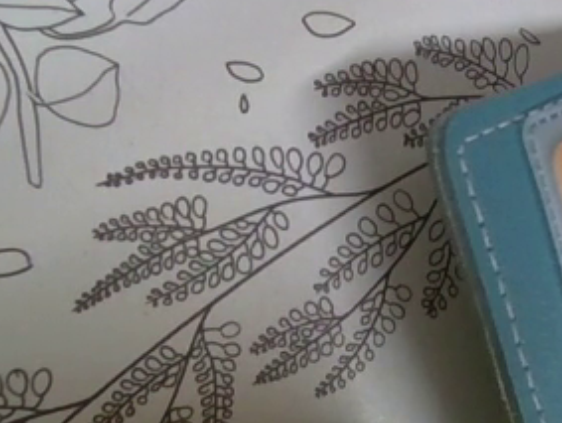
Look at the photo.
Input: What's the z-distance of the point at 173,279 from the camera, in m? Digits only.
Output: 0.090
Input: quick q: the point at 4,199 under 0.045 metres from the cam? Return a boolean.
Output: False
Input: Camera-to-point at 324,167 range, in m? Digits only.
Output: 0.098
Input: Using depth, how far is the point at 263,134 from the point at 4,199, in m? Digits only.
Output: 0.030
